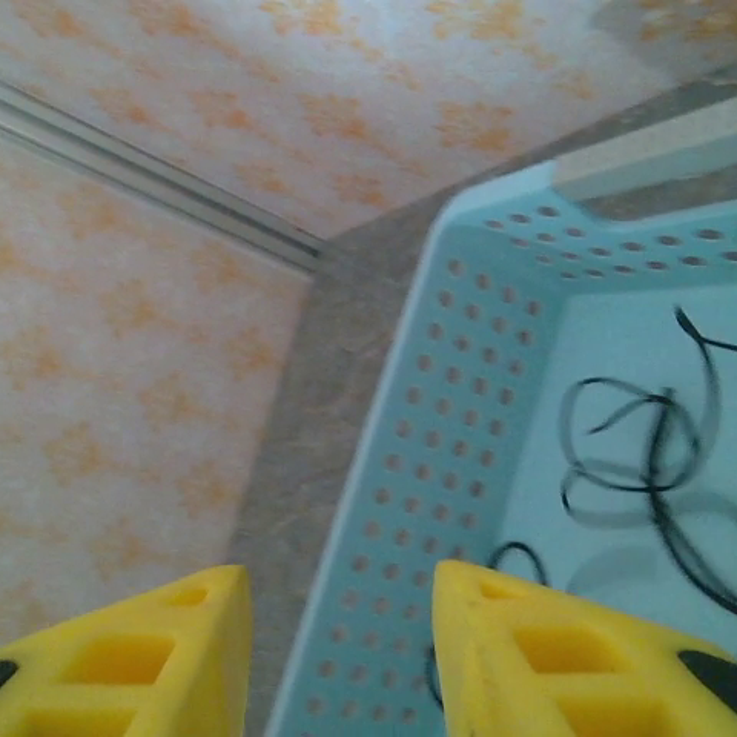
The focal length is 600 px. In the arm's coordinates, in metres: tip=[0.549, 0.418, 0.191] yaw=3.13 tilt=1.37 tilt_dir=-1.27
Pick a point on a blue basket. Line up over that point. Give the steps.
Blue basket: at (538, 295)
Where the gripper would land: right of the image
Error right in the image ≈ -0.024 m
Error up in the image ≈ 0.173 m
Image right, in the arm's axes = (cos(yaw), sin(yaw)) = (cos(3.13), sin(3.13)) = (-1.000, 0.012)
Image up, in the arm's axes = (-sin(yaw), cos(yaw)) = (-0.012, -1.000)
Move = error right × image right + error up × image up = -0.024 × (-1.000, 0.012) + 0.173 × (-0.012, -1.000) = (0.022, -0.173) m
New position = tip + move = (0.549, 0.418) + (0.022, -0.173) = (0.571, 0.245) m
Length of the move = √(0.022² + (-0.173)²) = 0.174 m
Lined up already (within 0.02 m)? 0.174 ≥ 0.02, so no
